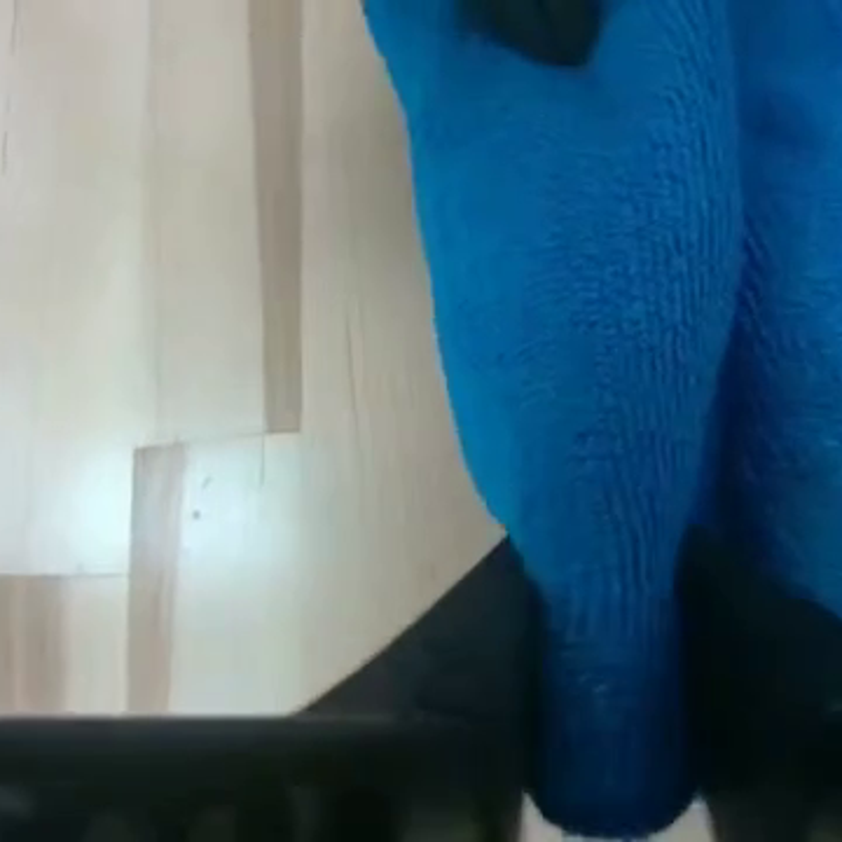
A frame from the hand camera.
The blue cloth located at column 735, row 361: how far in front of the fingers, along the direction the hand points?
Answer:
For the fingertips to be even with the blue cloth located at column 735, row 361, the arm must advance 0.007 m.
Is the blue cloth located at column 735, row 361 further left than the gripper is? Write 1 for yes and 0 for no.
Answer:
0
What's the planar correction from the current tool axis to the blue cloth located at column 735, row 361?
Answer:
To center the blue cloth located at column 735, row 361 on the tool axis, the gripper moves 0.019 m right and 0.027 m up.
